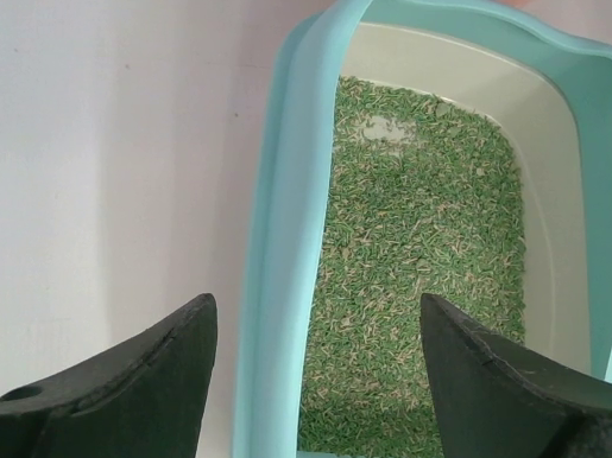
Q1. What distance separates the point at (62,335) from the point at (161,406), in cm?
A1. Straight line: 34.3cm.

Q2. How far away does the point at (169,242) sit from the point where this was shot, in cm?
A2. Somewhere near 42.8cm.

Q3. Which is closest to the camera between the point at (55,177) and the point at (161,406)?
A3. The point at (161,406).

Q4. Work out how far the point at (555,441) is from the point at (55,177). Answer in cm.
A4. Around 44.5cm, point to point.

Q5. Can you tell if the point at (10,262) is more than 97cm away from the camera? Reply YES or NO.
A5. NO

